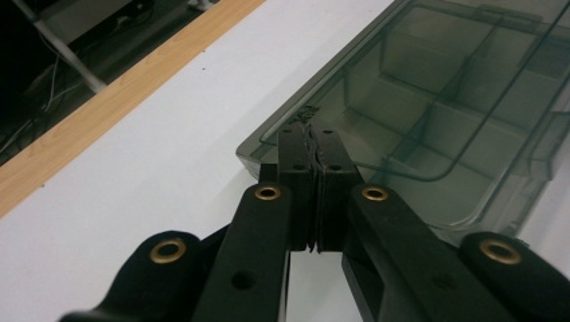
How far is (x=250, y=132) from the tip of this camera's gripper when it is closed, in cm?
14.2

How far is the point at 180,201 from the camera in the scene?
8.68 inches

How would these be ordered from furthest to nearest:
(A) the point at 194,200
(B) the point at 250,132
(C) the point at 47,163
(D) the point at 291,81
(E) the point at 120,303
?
(C) the point at 47,163 → (D) the point at 291,81 → (B) the point at 250,132 → (A) the point at 194,200 → (E) the point at 120,303

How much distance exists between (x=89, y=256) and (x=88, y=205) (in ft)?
0.15

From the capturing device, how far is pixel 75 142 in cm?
31.1

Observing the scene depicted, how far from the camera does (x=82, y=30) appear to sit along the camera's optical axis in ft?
4.42

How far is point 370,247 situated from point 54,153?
14.12 inches

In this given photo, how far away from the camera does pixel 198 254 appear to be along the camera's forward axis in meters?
0.06

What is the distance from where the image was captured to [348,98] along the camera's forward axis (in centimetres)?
22.6

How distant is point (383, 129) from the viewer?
0.709ft

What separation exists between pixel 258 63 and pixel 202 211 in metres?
0.16

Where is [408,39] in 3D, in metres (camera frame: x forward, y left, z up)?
(0.218, -0.092, 0.091)

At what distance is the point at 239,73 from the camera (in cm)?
28.9

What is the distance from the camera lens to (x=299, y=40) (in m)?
0.30

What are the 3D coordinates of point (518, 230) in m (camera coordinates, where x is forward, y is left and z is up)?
(0.166, -0.134, -0.040)

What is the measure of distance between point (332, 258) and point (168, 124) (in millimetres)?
189

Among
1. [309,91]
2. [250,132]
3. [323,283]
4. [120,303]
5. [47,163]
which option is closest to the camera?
[120,303]

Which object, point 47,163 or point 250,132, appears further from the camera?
point 47,163

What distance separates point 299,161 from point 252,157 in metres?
0.09

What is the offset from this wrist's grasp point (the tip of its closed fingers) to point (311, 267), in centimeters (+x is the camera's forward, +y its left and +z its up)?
(6.8, -1.1, -6.9)

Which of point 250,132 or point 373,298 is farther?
point 250,132

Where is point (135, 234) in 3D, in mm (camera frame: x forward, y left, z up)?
(213, 110, -53)

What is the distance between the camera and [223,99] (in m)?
0.27

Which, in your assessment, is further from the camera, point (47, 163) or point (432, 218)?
point (47, 163)

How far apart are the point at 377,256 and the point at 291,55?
259mm

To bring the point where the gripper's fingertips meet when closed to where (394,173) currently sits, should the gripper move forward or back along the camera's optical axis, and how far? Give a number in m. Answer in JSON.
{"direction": "forward", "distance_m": 0.090}

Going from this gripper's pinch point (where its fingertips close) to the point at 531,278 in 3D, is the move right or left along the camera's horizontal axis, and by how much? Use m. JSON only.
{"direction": "right", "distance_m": 0.041}
